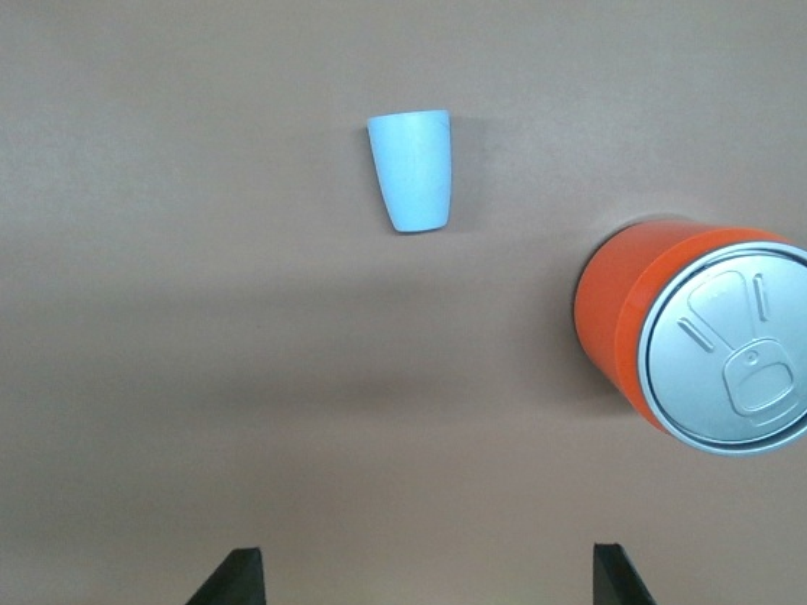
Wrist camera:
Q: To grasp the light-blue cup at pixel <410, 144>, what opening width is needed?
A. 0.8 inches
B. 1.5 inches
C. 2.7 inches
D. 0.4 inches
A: C
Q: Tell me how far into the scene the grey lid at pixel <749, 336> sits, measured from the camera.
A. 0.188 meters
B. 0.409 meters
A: B
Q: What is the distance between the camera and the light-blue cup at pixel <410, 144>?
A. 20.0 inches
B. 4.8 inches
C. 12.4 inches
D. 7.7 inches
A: A
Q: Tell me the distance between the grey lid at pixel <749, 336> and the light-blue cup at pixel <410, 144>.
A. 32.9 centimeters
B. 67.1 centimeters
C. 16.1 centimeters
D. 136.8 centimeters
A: A
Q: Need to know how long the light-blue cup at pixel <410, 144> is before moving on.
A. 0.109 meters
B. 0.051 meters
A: A
